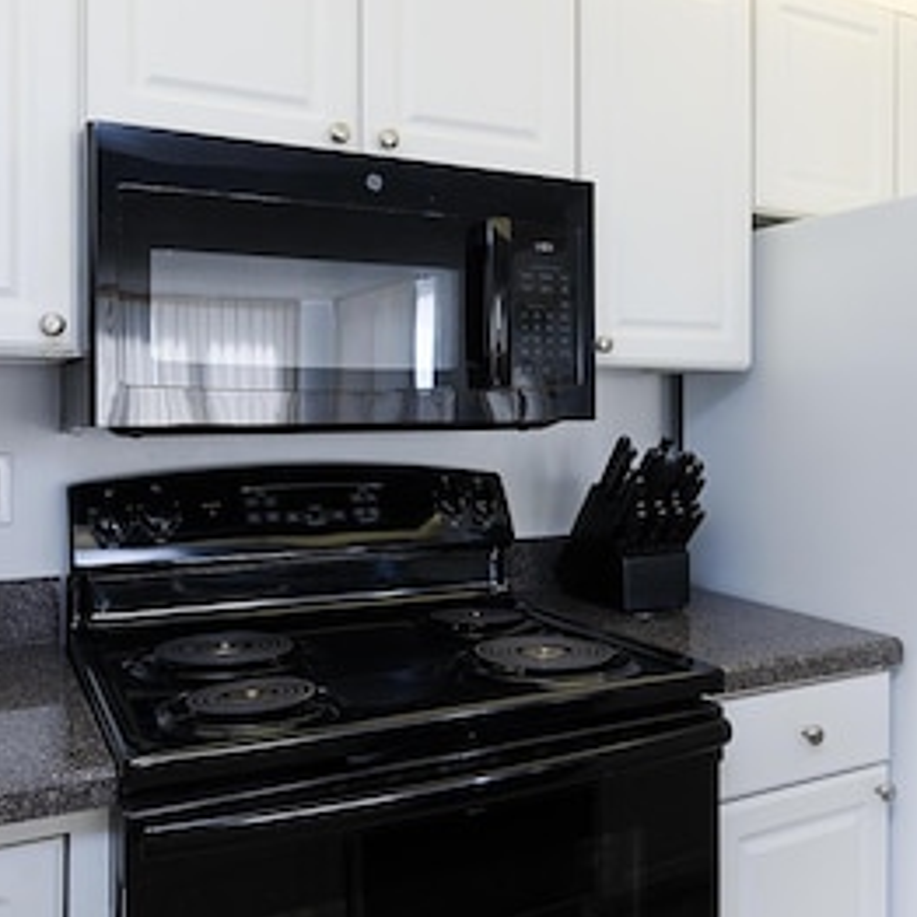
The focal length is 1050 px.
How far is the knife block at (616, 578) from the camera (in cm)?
195.4
